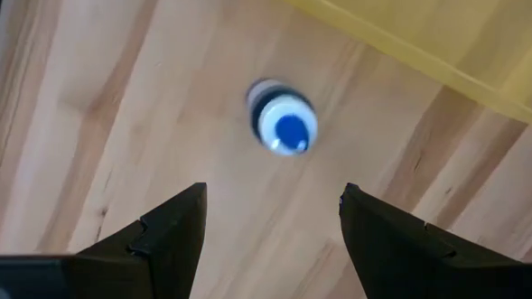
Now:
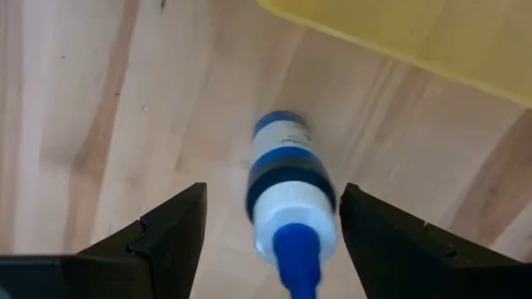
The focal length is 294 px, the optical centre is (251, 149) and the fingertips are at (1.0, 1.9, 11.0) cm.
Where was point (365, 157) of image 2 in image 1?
[331, 117]
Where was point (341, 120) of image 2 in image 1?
[315, 86]
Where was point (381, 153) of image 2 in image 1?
[342, 115]
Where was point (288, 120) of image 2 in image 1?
[276, 86]
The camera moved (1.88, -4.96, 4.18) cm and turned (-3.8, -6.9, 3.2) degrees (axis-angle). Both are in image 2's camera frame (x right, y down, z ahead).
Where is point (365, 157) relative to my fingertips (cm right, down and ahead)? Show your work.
Same point in image 1: (331, 117)
Lens distortion: small
With the camera's turn undone = (331, 117) rotated by (3.8, 6.9, -3.2) degrees = (369, 90)
Shift in y = 90 - 157 = -67 px
Pixels from centre = 90 - 149 = -59 px
Depth = (focal length * move down - pixels from centre * move ahead) / shift = (294 * (-4.96) - (-59) * 4.18) / (-67) = (-1458.24 - (-246.62)) / (-67) = -1211.62 / (-67) = 18.1 cm
Right of the camera = (x - centre x) * depth / focal length = (365 - 251) * 18.1 / 294 = 7.0 cm
Down from the camera = (y - centre y) * depth / focal length = (157 - 149) * 18.1 / 294 = 0.5 cm
From the fingertips = (right, down, depth) - fingertips = (7.0, 0.5, 18.1) - (1.0, 1.9, 11.0) = (6.0, -1.4, 7.1) cm
Would the fingertips close on that exact spot? no
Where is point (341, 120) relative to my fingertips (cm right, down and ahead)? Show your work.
Same point in image 1: (315, 86)
Lens distortion: small
With the camera's turn undone = (315, 86) rotated by (3.8, 6.9, -3.2) degrees = (350, 58)
Shift in y = 58 - 120 = -62 px
Pixels from centre = 58 - 149 = -91 px
Depth = (focal length * move down - pixels from centre * move ahead) / shift = (294 * (-4.96) - (-91) * 4.18) / (-62) = (-1458.24 - (-380.38)) / (-62) = -1077.86 / (-62) = 17.4 cm
Right of the camera = (x - centre x) * depth / focal length = (341 - 251) * 17.4 / 294 = 5.3 cm
Down from the camera = (y - centre y) * depth / focal length = (120 - 149) * 17.4 / 294 = -1.7 cm
From the fingertips = (right, down, depth) - fingertips = (5.3, -1.7, 17.4) - (1.0, 1.9, 11.0) = (4.3, -3.6, 6.4) cm
Would the fingertips close on that exact spot? no
